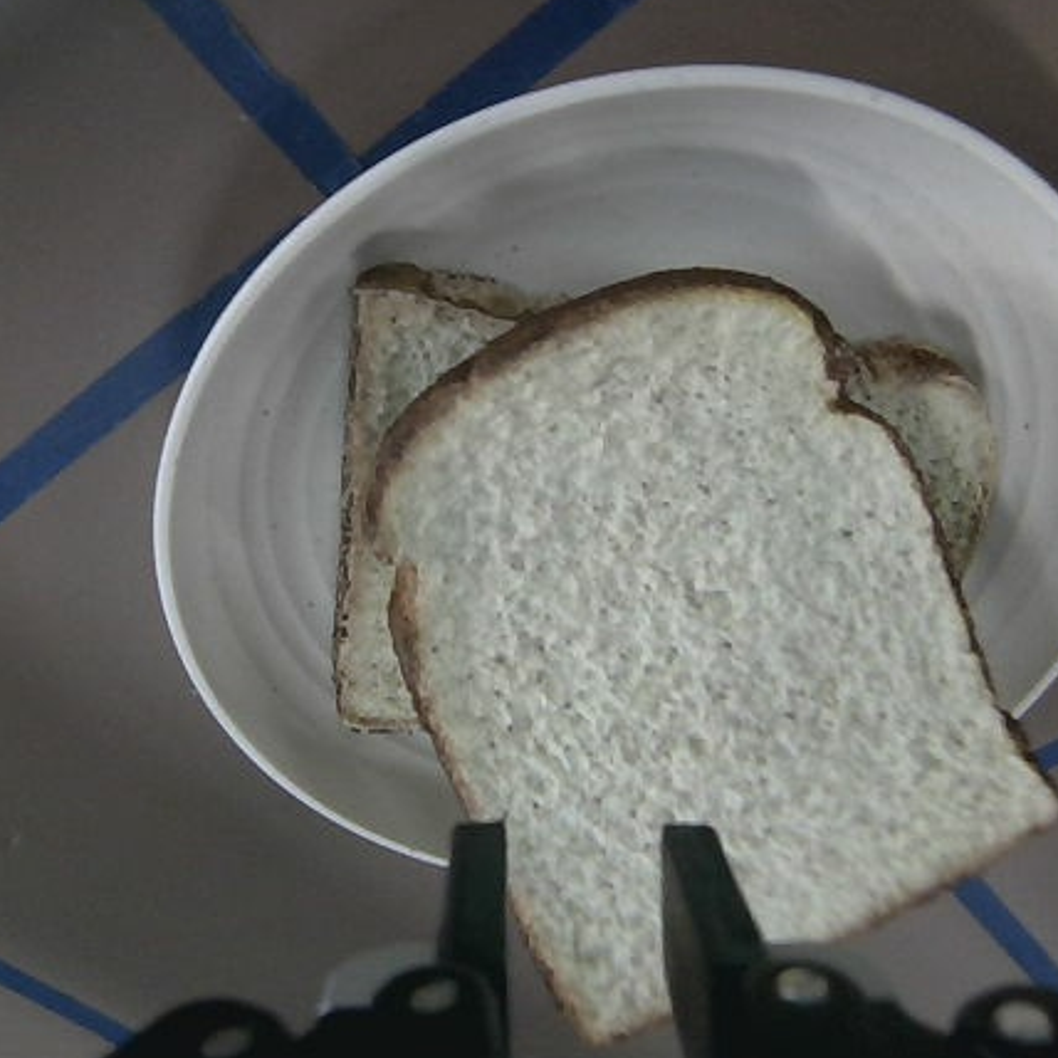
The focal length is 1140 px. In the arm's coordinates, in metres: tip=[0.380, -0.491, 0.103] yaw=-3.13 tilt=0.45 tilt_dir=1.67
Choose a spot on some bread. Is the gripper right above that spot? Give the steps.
Bread: at (678, 599)
Spot straight below the gripper: (553, 658)
Gap right in the picture ≈ 0.023 m
Gap up in the picture ≈ 0.009 m
Picture right, in the arm's axes = (cos(yaw), sin(yaw)) = (cos(-3.13), sin(-3.13)) = (-1.000, -0.012)
Picture up, in the arm's axes = (-sin(yaw), cos(yaw)) = (0.012, -1.000)
Move = gap right × picture right + gap up × picture up = 0.023 × (-1.000, -0.012) + 0.009 × (0.012, -1.000) = (-0.023, -0.009) m
Target = tip + move = (0.380, -0.491) + (-0.023, -0.009) = (0.357, -0.500) m
Distance to move = √((-0.023)² + (-0.009)²) = 0.025 m
Lined up (within 0.02 m)? 0.025 ≥ 0.02, so no
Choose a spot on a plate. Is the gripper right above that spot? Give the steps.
Plate: at (831, 186)
Spot straight below the gripper: (553, 658)
Gap right in the picture ≈ 0.052 m
Gap up in the picture ≈ 0.073 m
Picture right, in the arm's axes = (cos(yaw), sin(yaw)) = (cos(-3.13), sin(-3.13)) = (-1.000, -0.012)
Picture up, in the arm's axes = (-sin(yaw), cos(yaw)) = (0.012, -1.000)
Move = gap right × picture right + gap up × picture up = 0.052 × (-1.000, -0.012) + 0.073 × (0.012, -1.000) = (-0.051, -0.074) m
Target = tip + move = (0.380, -0.491) + (-0.051, -0.074) = (0.329, -0.565) m
Distance to move = √((-0.051)² + (-0.074)²) = 0.090 m
Lined up (within 0.02 m)? 0.090 ≥ 0.02, so no
